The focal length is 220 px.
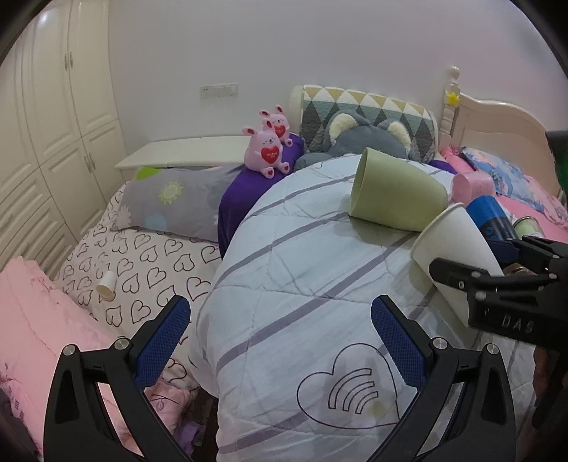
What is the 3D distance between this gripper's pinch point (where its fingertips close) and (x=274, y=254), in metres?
0.065

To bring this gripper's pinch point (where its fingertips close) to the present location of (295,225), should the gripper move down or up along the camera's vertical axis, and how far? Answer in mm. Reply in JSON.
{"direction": "up", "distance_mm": 43}

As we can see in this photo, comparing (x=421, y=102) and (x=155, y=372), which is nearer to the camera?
(x=155, y=372)

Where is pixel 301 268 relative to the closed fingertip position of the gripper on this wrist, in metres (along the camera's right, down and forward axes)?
(0.019, -0.006, 0.051)

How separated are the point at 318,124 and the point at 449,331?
3.077 ft

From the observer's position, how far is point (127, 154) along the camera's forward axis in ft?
4.610

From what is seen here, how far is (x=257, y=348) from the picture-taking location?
0.427ft

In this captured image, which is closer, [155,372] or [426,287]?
[155,372]

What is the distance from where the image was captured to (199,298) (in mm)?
637

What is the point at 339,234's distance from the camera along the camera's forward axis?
21.3 centimetres

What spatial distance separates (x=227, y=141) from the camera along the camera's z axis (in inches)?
45.23

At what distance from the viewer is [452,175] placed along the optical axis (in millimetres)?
353

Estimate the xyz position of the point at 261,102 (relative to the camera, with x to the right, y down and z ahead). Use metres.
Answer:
(-0.098, -0.719, 1.050)

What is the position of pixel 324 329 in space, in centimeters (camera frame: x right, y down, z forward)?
(3.1, 6.6, 13.9)

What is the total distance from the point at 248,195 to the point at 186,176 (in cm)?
50.9

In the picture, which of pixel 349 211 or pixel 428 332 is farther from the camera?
pixel 349 211

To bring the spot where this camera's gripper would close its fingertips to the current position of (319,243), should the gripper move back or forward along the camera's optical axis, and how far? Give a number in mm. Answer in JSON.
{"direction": "forward", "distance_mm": 73}

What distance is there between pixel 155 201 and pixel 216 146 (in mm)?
472

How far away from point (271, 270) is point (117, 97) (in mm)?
1840

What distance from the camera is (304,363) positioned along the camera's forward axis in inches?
4.77

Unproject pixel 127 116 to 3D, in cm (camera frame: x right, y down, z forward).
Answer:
(-114.5, -88.8, 118.6)

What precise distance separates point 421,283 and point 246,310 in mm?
154

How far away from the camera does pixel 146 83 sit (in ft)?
3.288

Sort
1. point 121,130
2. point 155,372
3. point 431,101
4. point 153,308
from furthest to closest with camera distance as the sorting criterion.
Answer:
point 121,130, point 431,101, point 153,308, point 155,372

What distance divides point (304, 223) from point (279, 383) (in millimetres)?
155

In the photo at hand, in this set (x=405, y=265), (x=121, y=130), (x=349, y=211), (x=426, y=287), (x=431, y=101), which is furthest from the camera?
(x=121, y=130)

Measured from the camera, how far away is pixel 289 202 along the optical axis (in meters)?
0.256
